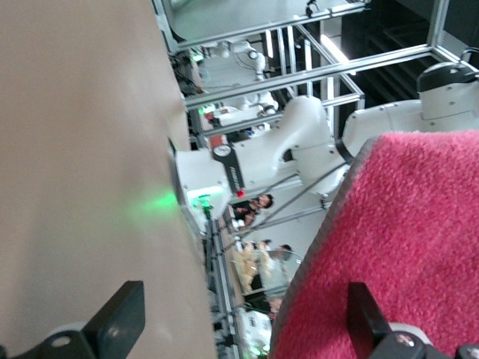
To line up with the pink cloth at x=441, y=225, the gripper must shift right.
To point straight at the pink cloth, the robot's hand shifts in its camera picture up.
